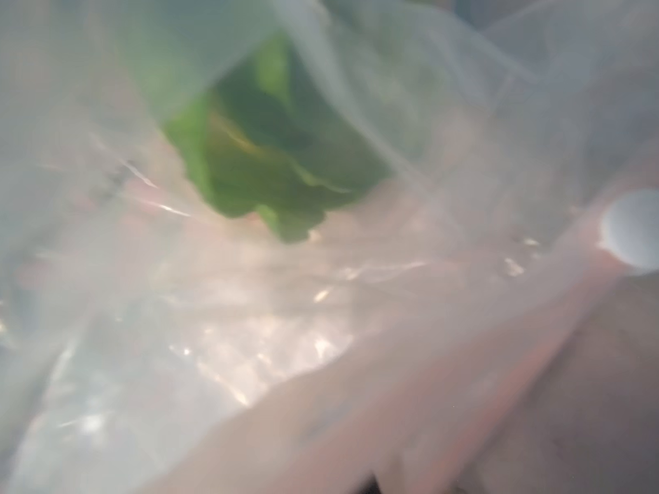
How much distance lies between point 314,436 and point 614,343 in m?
0.113

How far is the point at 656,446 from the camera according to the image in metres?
0.075

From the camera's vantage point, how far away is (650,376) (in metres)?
0.079

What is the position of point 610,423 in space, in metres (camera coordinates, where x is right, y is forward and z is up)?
(0.084, 0.081, -0.049)

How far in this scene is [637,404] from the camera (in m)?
0.079

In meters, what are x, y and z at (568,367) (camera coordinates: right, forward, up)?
(0.078, 0.090, -0.037)

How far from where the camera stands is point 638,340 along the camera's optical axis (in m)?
0.082

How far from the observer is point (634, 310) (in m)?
0.084

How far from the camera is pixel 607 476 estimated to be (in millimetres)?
78

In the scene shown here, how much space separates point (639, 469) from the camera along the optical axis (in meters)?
0.075

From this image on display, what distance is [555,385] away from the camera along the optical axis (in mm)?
90

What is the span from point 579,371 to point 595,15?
4.82 inches

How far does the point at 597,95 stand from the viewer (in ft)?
0.325

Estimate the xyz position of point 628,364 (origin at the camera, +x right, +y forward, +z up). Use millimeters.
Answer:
(90, 82, -33)
